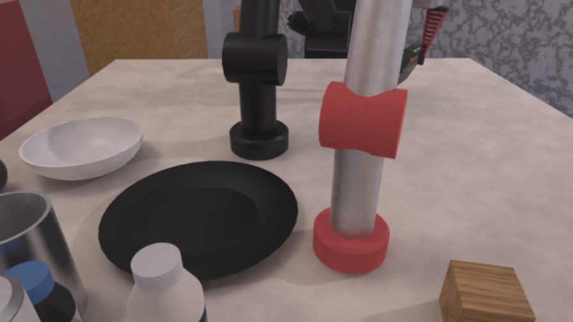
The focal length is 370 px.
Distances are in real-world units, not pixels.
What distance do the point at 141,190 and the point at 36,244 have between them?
20.8cm

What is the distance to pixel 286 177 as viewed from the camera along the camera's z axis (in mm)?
537

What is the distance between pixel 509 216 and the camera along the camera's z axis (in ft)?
1.515

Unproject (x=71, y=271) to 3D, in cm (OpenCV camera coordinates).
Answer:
(-18.4, 9.4, 31.9)

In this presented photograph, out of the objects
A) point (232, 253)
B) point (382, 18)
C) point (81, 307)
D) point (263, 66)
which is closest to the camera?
point (382, 18)

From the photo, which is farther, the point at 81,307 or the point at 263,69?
the point at 263,69

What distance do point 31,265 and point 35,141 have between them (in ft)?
1.222

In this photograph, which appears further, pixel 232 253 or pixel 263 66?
pixel 263 66

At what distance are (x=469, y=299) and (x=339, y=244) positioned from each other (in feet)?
0.397

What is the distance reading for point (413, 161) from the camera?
0.577 m

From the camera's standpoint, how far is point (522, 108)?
2.508ft

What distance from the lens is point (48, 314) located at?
24.8 centimetres

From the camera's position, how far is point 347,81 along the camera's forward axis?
1.048 ft

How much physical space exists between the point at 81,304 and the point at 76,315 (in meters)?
0.074

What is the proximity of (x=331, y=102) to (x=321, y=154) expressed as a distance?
286mm

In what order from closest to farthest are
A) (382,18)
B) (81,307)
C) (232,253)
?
(382,18) < (81,307) < (232,253)

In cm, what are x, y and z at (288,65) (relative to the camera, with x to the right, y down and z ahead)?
(0.4, -26.6, 103.7)

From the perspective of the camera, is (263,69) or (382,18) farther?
(263,69)

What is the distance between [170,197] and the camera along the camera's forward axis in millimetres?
487

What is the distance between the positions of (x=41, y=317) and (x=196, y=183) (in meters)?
0.279

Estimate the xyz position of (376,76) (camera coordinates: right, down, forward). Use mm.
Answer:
(74, -69, 306)

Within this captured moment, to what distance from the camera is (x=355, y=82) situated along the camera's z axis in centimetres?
31.2

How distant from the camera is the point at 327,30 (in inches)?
27.11
